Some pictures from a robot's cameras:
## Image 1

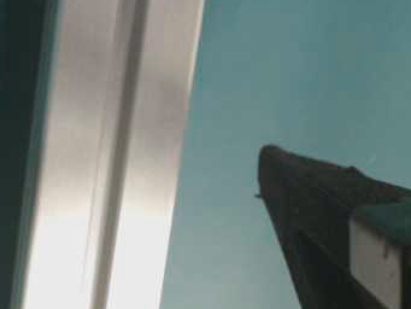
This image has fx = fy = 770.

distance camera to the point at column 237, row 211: 9 inches
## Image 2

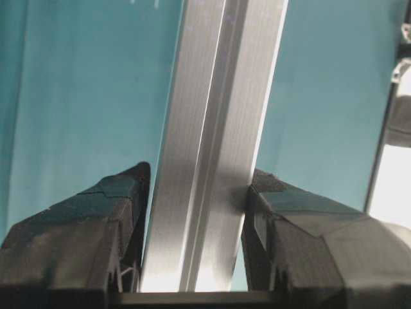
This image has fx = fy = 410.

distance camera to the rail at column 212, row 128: 5 inches
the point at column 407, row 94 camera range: 22 inches
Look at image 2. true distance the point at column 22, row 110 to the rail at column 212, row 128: 18 inches
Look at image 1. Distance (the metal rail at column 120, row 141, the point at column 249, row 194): 3 inches
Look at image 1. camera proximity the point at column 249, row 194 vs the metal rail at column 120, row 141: the metal rail at column 120, row 141
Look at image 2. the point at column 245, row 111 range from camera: 5 inches
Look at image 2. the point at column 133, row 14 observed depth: 20 inches
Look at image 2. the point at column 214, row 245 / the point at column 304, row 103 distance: 18 inches
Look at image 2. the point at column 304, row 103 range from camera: 22 inches
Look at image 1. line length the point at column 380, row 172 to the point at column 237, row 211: 2 inches
